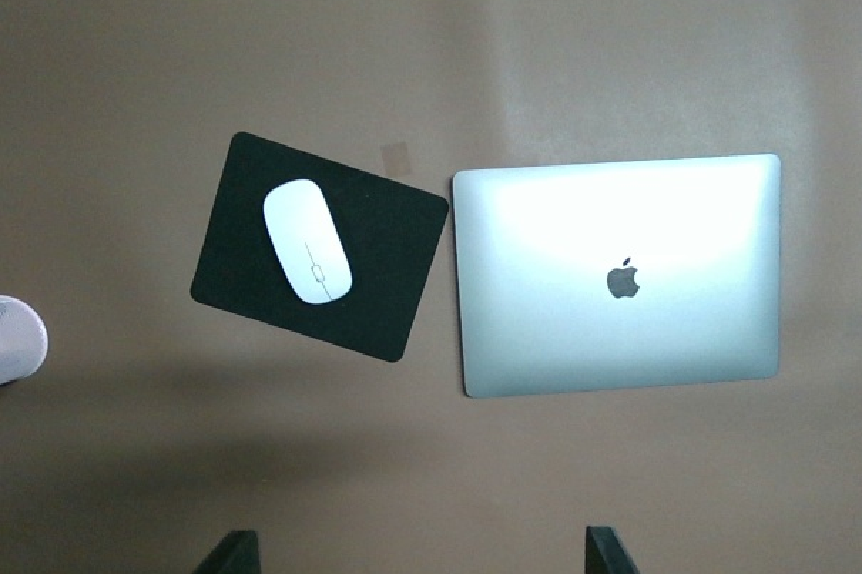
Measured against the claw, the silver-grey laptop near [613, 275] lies right.
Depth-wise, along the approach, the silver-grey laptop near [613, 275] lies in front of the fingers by thirty-six centimetres.
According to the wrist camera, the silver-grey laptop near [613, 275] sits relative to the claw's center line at eight centimetres up.
